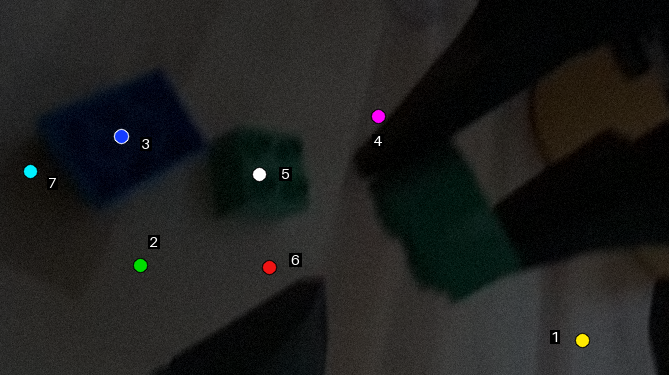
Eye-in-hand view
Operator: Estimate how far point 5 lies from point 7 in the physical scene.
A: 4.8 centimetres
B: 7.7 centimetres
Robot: B
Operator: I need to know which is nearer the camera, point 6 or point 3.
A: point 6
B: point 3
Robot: B
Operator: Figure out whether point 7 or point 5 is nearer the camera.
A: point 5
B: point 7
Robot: B
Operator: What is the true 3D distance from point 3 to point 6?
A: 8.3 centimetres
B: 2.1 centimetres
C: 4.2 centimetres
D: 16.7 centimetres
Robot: A
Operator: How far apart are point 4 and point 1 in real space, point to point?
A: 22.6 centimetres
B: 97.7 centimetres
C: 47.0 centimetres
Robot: A
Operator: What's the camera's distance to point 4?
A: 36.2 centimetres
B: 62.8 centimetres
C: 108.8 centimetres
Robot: A
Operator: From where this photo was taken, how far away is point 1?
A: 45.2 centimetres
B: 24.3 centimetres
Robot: A
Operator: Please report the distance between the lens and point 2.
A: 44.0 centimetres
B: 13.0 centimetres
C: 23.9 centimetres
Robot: C
